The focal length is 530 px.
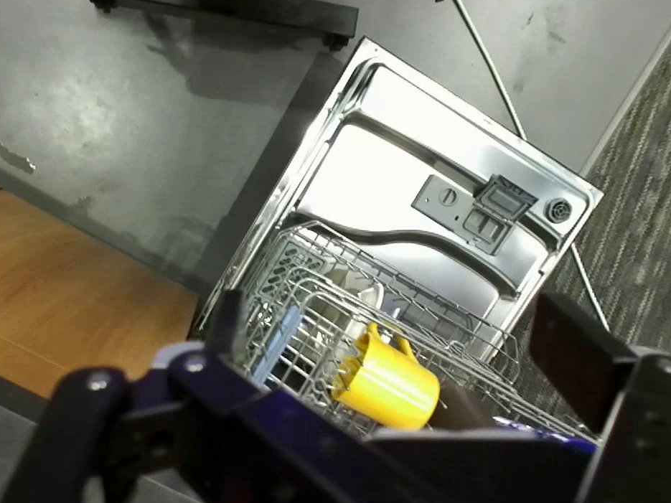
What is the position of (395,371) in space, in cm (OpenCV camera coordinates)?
(6.7, 13.4, 59.6)

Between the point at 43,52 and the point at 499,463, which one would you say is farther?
the point at 43,52

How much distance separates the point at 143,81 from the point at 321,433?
1268 millimetres

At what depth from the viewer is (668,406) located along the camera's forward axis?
0.328ft

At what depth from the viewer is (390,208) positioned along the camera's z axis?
1052 millimetres

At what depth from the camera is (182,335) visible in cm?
84.3

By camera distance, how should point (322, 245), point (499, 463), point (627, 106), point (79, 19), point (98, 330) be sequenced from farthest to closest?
point (627, 106) > point (79, 19) > point (322, 245) > point (98, 330) > point (499, 463)

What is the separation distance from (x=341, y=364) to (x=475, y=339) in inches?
22.12

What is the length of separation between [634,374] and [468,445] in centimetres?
4.9

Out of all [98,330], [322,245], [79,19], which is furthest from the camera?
[79,19]

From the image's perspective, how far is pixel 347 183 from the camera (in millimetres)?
1035

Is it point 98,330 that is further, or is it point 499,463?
point 98,330

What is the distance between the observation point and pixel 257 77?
1.23 meters

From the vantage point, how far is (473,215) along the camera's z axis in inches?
42.12

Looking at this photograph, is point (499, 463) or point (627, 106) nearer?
point (499, 463)

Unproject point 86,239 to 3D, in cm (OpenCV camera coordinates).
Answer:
(-52.7, -2.6, 107.7)

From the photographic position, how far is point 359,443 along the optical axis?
0.279ft

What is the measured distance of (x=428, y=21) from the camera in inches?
50.01

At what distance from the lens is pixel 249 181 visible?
4.134ft

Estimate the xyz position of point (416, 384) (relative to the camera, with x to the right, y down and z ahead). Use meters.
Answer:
(0.090, 0.149, 0.599)

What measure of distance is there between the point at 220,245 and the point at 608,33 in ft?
3.52

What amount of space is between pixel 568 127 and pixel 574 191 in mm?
345

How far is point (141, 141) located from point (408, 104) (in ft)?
2.06
